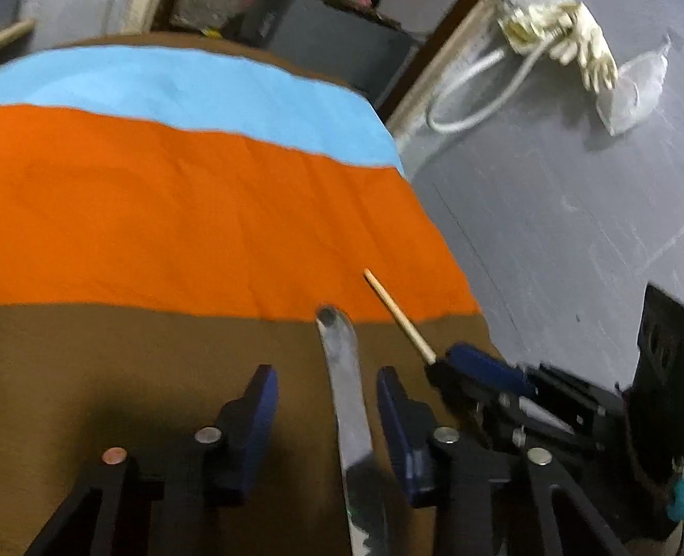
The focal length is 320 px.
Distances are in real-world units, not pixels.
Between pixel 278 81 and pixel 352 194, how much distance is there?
0.548 feet

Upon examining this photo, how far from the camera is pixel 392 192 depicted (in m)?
0.28

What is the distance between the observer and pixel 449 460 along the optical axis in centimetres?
6.7

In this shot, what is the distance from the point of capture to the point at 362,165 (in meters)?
0.28

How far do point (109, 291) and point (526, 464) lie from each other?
159mm

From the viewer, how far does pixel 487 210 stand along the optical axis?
72.6 centimetres

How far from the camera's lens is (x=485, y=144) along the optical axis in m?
0.72

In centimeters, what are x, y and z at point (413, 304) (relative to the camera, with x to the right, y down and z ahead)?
(4.8, 1.7, 21.0)

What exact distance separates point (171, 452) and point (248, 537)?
0.05m

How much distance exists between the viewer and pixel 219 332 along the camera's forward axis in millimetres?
128

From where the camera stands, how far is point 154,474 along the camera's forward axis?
5.8cm

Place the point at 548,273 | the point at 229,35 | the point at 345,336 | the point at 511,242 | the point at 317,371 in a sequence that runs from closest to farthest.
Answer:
the point at 317,371, the point at 345,336, the point at 548,273, the point at 511,242, the point at 229,35

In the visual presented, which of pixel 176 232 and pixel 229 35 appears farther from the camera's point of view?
pixel 229 35

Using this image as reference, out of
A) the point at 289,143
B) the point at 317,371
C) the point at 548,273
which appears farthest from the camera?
the point at 548,273

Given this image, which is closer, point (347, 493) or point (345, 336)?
point (347, 493)

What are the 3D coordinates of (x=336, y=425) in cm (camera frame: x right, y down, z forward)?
(-0.2, 6.3, 12.8)

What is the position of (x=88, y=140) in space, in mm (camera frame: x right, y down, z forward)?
(-155, -89, 139)

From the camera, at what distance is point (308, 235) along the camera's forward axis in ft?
0.64

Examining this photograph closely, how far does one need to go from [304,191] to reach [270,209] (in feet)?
0.12

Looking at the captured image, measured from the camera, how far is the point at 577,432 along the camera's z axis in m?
0.14

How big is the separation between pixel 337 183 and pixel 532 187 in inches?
23.28

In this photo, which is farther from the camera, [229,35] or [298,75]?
[229,35]

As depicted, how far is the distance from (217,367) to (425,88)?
855 mm
